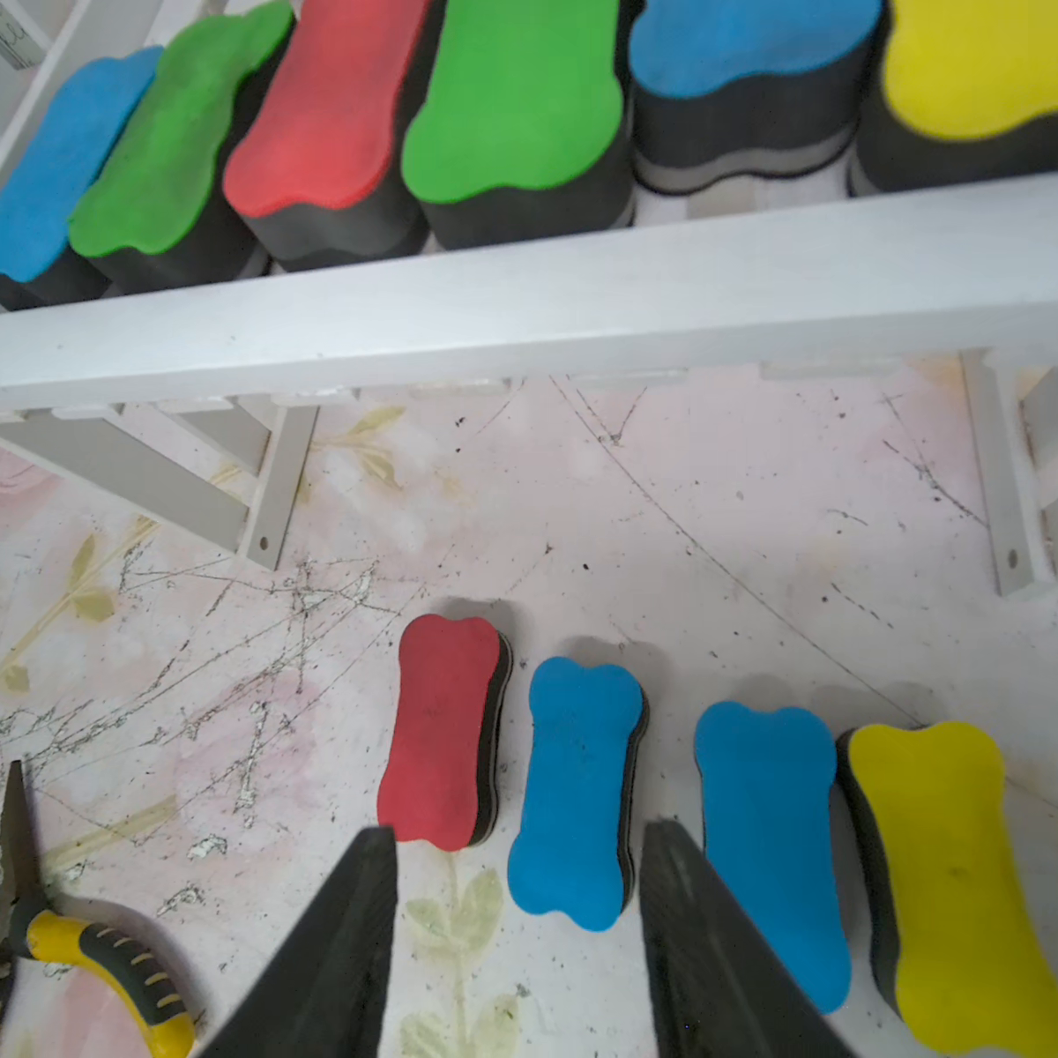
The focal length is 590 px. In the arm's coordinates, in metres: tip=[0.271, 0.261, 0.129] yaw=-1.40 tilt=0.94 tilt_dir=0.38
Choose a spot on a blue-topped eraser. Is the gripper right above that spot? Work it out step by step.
Blue-topped eraser: pixel (569, 857)
Spot straight below the gripper: (602, 840)
Error right in the image ≈ -0.010 m
Error up in the image ≈ -0.005 m
Image right, in the arm's axes = (cos(yaw), sin(yaw)) = (cos(-1.40), sin(-1.40)) = (0.170, -0.985)
Image up, in the arm's axes = (-sin(yaw), cos(yaw)) = (0.985, 0.170)
Move = error right · image right + error up · image up = -0.010 · (0.170, -0.985) + (-0.005) · (0.985, 0.170) = (-0.007, 0.009) m
New position = tip + move = (0.271, 0.261) + (-0.007, 0.009) = (0.264, 0.270) m
Length of the move = √((-0.007)² + 0.009²) = 0.011 m
Lined up (within 0.02 m)? 0.011 < 0.02, so yes
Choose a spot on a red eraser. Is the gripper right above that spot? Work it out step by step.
Red eraser: pixel (452, 655)
Spot straight below the gripper: (602, 840)
Error right in the image ≈ -0.050 m
Error up in the image ≈ 0.054 m
Image right, in the arm's axes = (cos(yaw), sin(yaw)) = (cos(-1.40), sin(-1.40)) = (0.170, -0.985)
Image up, in the arm's axes = (-sin(yaw), cos(yaw)) = (0.985, 0.170)
Move = error right · image right + error up · image up = -0.050 · (0.170, -0.985) + 0.054 · (0.985, 0.170) = (0.045, 0.058) m
New position = tip + move = (0.271, 0.261) + (0.045, 0.058) = (0.316, 0.319) m
Length of the move = √(0.045² + 0.058²) = 0.073 m
Lined up (within 0.02 m)? 0.073 ≥ 0.02, so no
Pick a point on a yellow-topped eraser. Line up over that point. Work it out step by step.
Yellow-topped eraser: pixel (964, 975)
Spot straight below the gripper: (602, 840)
Error right in the image ≈ 0.088 m
Error up in the image ≈ -0.027 m
Image right, in the arm's axes = (cos(yaw), sin(yaw)) = (cos(-1.40), sin(-1.40)) = (0.170, -0.985)
Image up, in the arm's axes = (-sin(yaw), cos(yaw)) = (0.985, 0.170)
Move = error right · image right + error up · image up = 0.088 · (0.170, -0.985) + (-0.027) · (0.985, 0.170) = (-0.012, -0.091) m
New position = tip + move = (0.271, 0.261) + (-0.012, -0.091) = (0.259, 0.170) m
Length of the move = √((-0.012)² + (-0.091)²) = 0.092 m
Already lined up (within 0.02 m)? 0.092 ≥ 0.02, so no
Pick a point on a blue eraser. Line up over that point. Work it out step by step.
Blue eraser: pixel (18, 240)
Spot straight below the gripper: (602, 840)
Error right in the image ≈ -0.108 m
Error up in the image ≈ 0.116 m
Image right, in the arm's axes = (cos(yaw), sin(yaw)) = (cos(-1.40), sin(-1.40)) = (0.170, -0.985)
Image up, in the arm's axes = (-sin(yaw), cos(yaw)) = (0.985, 0.170)
Move = error right · image right + error up · image up = -0.108 · (0.170, -0.985) + 0.116 · (0.985, 0.170) = (0.096, 0.126) m
New position = tip + move = (0.271, 0.261) + (0.096, 0.126) = (0.367, 0.387) m
Length of the move = √(0.096² + 0.126²) = 0.158 m
Already lined up (within 0.02 m)? 0.158 ≥ 0.02, so no
